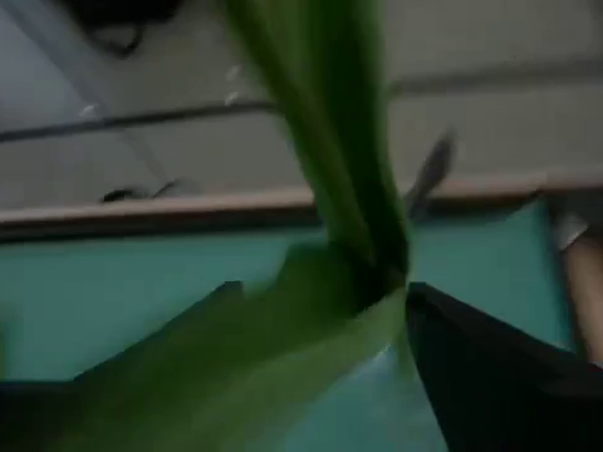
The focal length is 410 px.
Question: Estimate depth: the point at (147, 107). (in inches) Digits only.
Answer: 72.0

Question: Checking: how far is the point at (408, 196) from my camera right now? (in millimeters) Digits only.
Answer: 320

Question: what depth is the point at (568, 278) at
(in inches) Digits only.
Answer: 10.7

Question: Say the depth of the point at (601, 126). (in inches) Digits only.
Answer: 52.2

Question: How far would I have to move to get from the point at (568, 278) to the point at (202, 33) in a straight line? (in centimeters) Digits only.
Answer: 211.6

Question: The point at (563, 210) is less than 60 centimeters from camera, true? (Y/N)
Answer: Y.

